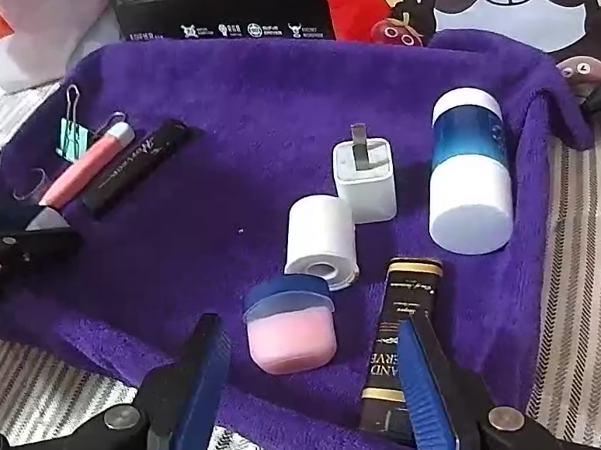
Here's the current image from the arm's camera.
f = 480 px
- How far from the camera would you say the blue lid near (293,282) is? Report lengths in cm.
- 18.7 cm
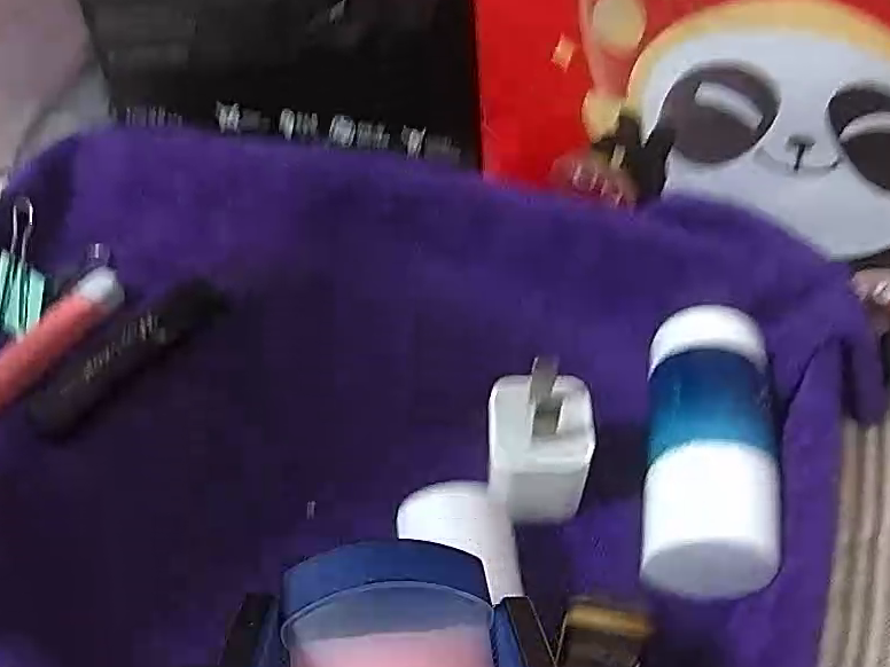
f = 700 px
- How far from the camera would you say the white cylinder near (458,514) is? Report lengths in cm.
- 16.5 cm
